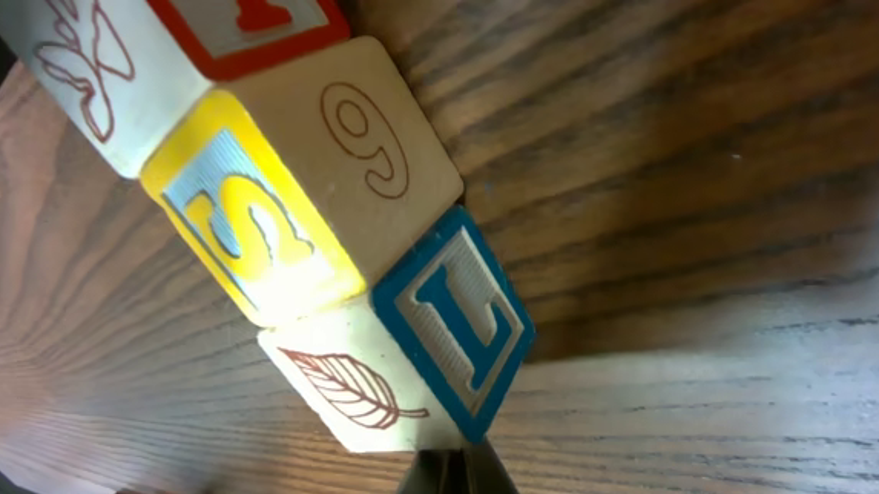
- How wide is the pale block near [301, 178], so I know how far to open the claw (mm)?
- 29 mm.
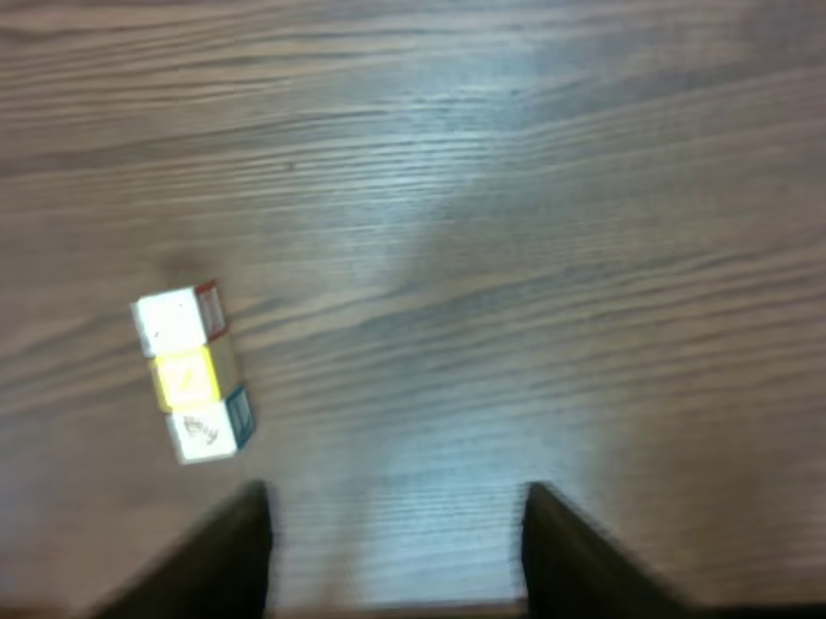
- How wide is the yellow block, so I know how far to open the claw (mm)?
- 28 mm.
